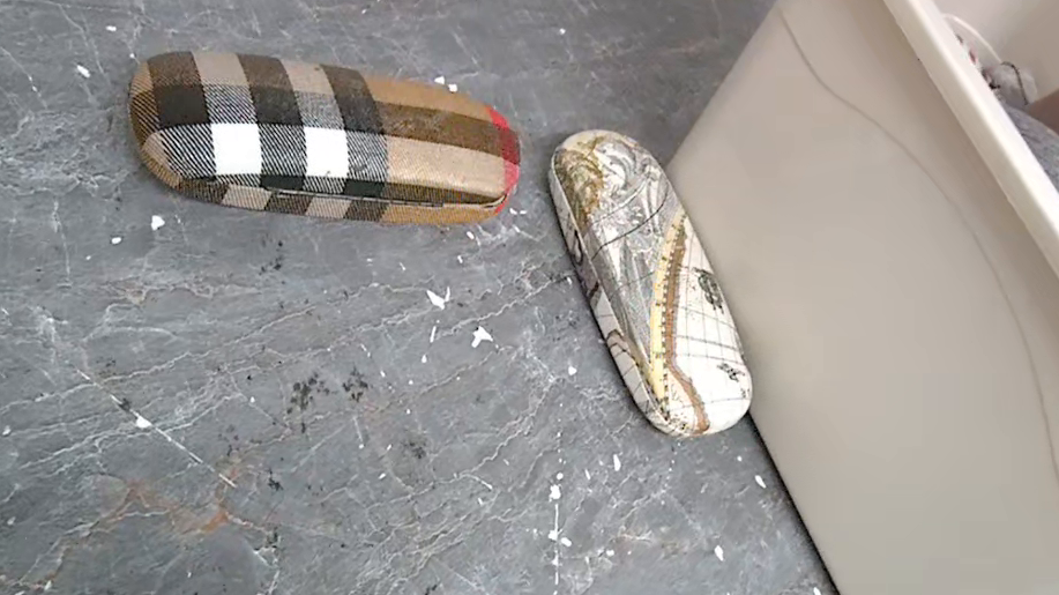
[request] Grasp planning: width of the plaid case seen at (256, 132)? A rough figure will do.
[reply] around 6 centimeters
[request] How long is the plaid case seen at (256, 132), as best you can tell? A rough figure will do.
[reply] around 15 centimeters
